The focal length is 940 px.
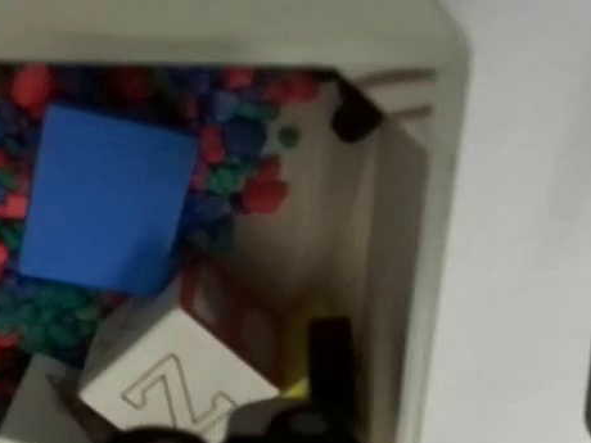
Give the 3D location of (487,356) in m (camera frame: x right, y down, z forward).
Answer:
(0.047, 0.033, 0.231)

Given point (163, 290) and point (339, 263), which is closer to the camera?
point (163, 290)

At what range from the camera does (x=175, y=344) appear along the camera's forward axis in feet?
0.592

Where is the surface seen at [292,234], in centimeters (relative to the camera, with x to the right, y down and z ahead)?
(-0.1, 0.3, 20.9)

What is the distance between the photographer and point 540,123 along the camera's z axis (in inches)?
8.18

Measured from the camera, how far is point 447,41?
132 millimetres

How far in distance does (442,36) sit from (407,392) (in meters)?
0.058

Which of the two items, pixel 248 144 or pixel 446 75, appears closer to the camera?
pixel 446 75

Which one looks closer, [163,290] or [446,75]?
[446,75]

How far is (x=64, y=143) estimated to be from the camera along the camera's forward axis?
178 millimetres

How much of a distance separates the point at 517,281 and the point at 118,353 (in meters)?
0.096

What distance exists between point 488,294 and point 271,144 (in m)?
0.066

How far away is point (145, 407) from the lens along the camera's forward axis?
7.31 inches

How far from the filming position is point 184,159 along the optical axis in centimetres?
18.1

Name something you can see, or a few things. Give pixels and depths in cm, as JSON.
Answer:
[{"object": "blue block", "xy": [109, 202], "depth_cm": 18.3}]

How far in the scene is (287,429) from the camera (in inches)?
4.81

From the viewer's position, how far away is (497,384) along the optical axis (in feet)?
0.768
